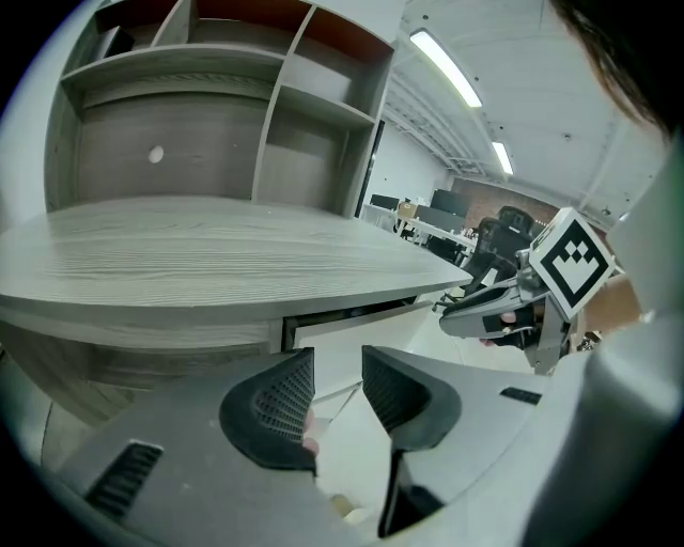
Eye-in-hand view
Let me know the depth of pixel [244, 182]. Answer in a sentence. The camera is 36.0 centimetres from pixel [244, 182].
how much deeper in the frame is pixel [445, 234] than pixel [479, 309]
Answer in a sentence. Pixel [445, 234] is farther by 174.8 centimetres.
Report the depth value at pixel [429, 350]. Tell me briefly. About 94.9 centimetres from the camera.
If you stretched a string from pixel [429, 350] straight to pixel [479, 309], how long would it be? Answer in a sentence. They're about 106.0 centimetres apart.
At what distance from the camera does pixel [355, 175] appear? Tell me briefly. Maybe 40.4 centimetres.
